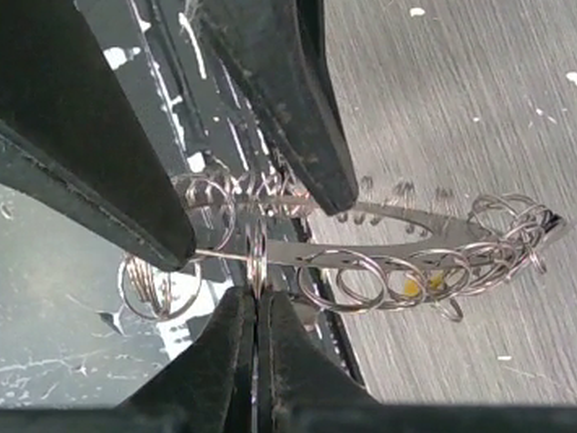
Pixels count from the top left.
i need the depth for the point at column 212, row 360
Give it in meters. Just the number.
0.096
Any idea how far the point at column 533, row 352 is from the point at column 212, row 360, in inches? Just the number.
14.8
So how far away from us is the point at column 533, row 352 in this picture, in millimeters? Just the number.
423
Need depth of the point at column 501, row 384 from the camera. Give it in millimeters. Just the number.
431
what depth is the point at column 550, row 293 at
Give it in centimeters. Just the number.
41.7
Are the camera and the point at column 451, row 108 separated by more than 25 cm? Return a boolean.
True
